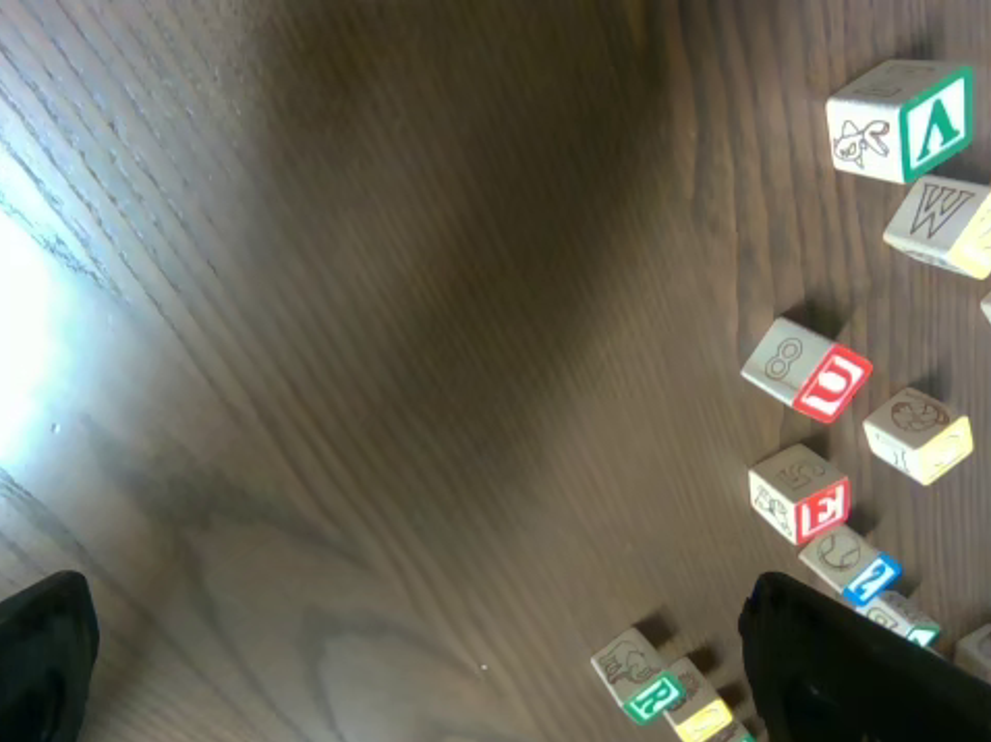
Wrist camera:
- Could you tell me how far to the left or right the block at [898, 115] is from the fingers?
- Right 16.5 centimetres
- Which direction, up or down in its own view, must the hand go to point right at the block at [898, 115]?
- Up
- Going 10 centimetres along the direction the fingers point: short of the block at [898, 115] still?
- Yep
